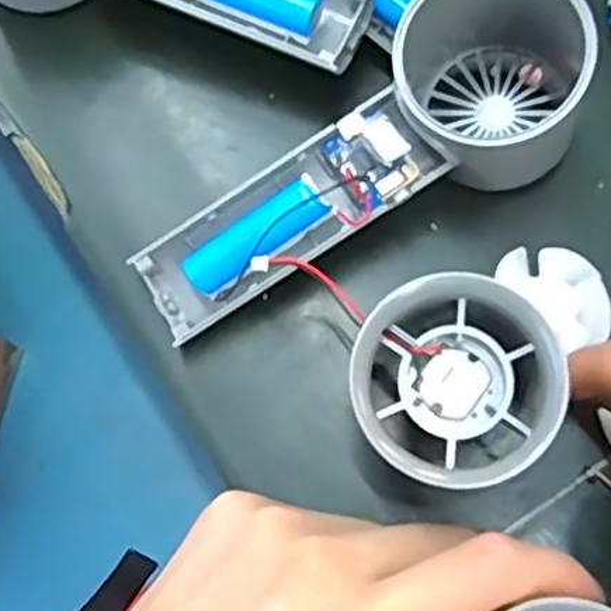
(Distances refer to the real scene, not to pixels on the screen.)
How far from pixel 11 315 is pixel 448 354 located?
3.052ft

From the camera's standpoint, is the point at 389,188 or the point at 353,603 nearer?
the point at 353,603

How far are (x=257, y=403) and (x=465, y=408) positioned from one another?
3.32 inches

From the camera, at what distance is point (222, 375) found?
0.287 m

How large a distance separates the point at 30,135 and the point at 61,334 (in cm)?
79.0

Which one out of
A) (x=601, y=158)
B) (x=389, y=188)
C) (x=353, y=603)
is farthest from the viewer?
(x=601, y=158)

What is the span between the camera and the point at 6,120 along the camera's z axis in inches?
12.12

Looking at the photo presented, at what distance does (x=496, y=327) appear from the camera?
23.1 centimetres

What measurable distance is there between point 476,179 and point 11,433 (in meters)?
0.894

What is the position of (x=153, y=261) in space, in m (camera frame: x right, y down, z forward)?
(-0.050, -0.014, 0.280)

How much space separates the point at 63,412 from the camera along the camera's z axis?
3.458ft

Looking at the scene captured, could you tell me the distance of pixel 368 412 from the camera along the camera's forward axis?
228mm

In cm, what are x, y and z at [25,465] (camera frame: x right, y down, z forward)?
(-33.9, 19.4, 104.1)

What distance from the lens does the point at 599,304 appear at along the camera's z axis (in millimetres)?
262

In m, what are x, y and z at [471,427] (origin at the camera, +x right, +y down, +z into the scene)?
(0.045, 0.033, 0.227)

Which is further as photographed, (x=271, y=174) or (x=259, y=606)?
(x=271, y=174)

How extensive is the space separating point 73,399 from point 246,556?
2.872 feet

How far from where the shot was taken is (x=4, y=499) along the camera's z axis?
103.2 cm

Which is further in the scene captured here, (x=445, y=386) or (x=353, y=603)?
(x=445, y=386)

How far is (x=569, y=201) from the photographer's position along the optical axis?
0.972ft

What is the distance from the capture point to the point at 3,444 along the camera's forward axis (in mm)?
1045

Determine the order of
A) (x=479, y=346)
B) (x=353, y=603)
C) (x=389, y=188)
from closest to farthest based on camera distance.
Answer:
(x=353, y=603), (x=479, y=346), (x=389, y=188)
